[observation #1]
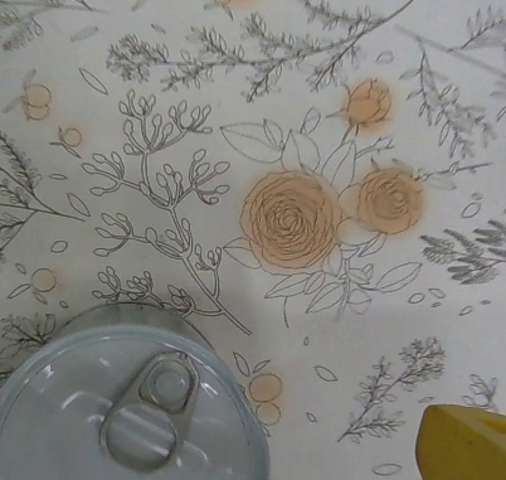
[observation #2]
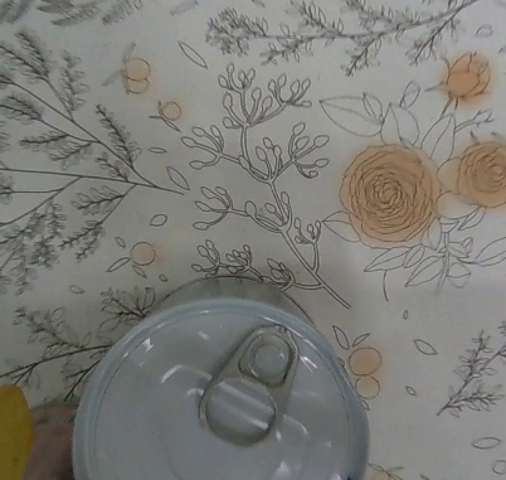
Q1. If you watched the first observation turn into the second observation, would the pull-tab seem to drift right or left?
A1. right

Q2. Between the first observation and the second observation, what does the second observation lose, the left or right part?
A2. right

